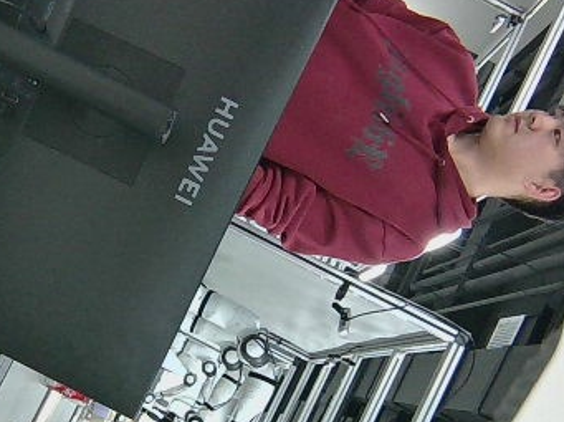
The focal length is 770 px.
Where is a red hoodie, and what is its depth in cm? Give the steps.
Position in the image: (356, 181)
Edge pixels: (334, 256), (447, 24)
Span in the image = sqrt((447 - 334)^2 + (256 - 24)^2) = 258 px
Actual span: about 49.1 cm
Distance from the camera = focal length * actual span / span in the image = 770 * 49.1 / 258 = 146.5 cm
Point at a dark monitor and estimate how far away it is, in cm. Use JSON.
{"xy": [48, 230], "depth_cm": 74.8}
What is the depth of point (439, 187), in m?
1.524
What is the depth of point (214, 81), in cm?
72.5
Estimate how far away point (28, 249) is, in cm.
75.2
